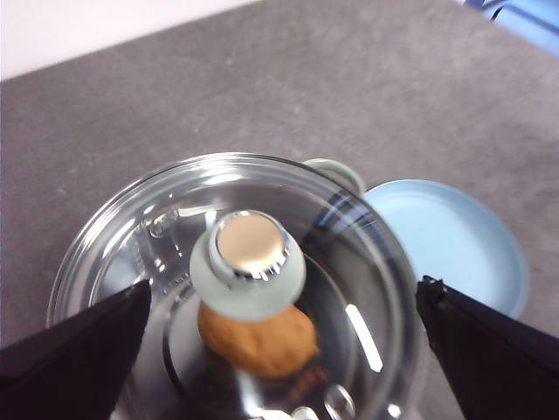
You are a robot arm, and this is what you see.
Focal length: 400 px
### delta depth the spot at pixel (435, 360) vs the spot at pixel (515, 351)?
About 31.0 centimetres.

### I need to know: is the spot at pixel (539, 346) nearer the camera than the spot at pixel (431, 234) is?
Yes.

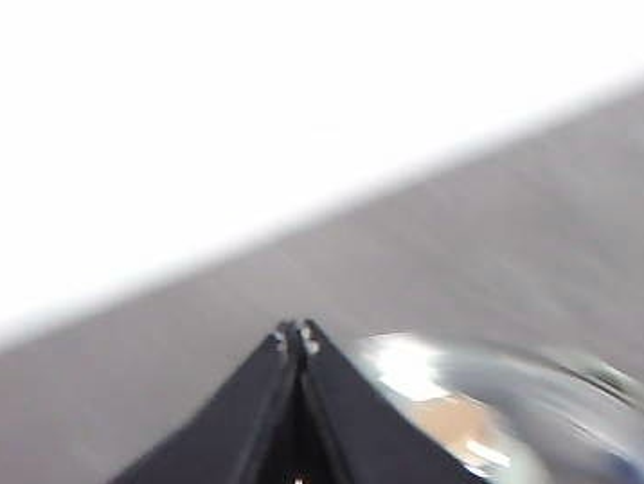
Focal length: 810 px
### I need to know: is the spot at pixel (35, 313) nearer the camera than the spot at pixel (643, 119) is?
Yes.

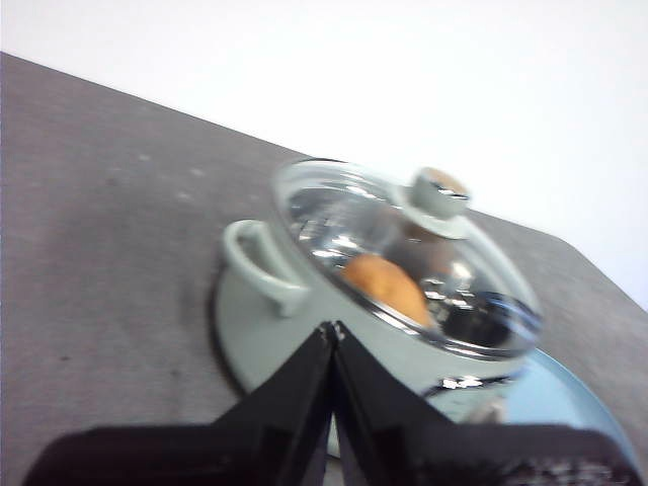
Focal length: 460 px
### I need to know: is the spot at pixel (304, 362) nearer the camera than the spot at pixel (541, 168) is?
Yes.

